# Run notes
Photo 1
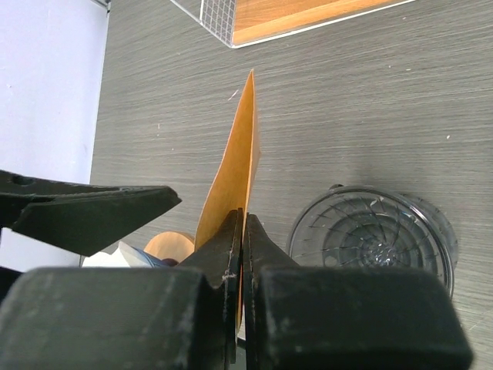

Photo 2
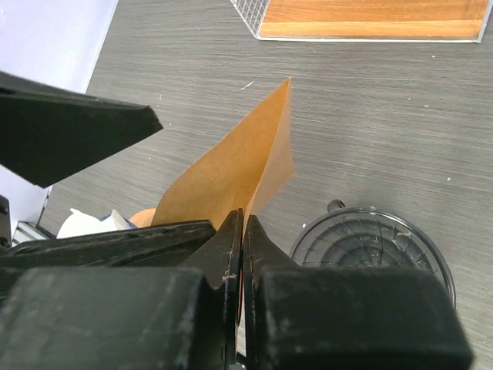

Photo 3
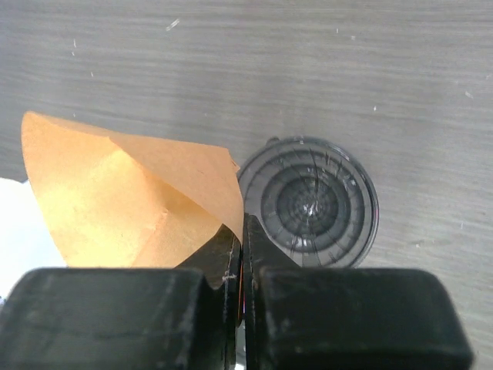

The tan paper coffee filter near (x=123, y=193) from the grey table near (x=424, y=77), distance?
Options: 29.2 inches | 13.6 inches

13.6 inches

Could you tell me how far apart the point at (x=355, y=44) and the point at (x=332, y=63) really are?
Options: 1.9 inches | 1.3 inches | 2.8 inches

1.3 inches

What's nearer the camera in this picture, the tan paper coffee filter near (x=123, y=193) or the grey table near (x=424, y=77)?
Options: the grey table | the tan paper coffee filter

the tan paper coffee filter

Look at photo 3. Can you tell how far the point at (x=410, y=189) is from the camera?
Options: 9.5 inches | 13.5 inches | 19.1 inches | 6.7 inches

13.5 inches

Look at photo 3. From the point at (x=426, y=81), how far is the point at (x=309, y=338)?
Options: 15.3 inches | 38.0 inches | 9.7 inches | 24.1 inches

15.3 inches

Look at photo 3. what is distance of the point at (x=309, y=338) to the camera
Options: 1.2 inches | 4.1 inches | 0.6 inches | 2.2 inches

1.2 inches

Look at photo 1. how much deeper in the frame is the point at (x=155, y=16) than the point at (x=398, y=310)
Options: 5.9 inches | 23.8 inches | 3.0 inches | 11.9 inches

23.8 inches

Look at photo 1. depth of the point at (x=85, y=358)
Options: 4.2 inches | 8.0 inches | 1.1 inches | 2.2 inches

1.1 inches

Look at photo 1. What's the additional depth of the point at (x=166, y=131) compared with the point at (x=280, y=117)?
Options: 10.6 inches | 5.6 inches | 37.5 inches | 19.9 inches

5.6 inches

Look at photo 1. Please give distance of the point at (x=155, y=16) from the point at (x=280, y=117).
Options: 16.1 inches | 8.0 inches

16.1 inches

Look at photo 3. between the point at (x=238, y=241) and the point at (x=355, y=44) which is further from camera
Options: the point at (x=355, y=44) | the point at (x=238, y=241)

the point at (x=355, y=44)

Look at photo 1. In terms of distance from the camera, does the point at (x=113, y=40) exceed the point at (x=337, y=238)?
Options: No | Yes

Yes

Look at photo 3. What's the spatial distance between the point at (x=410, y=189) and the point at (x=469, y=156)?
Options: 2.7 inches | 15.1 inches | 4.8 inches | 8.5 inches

2.7 inches

